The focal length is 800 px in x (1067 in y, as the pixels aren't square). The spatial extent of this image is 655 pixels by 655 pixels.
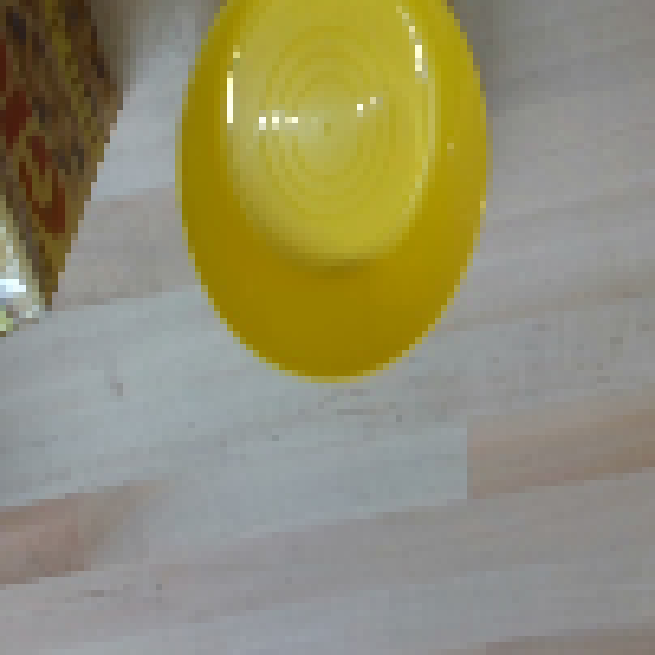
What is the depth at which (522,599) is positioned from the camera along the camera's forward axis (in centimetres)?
42.9

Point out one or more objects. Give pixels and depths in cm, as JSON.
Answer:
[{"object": "yellow bowl", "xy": [333, 152], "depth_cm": 34.8}]

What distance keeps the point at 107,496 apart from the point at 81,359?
0.190ft

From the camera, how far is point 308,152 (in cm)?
34.7

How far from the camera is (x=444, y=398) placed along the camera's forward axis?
0.389 meters

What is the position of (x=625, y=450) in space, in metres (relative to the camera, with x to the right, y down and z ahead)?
(0.146, 0.045, 0.402)

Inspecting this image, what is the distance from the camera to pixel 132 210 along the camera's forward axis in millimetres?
356

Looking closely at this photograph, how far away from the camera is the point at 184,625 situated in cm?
42.8

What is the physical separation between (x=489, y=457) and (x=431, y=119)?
0.132 metres

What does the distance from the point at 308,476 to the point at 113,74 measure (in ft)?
0.559

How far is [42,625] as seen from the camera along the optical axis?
0.425 metres

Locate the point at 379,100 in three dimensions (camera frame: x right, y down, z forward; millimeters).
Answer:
(22, -72, 343)

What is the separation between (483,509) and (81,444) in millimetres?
203

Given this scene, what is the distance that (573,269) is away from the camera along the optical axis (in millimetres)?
371

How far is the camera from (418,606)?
1.405 feet
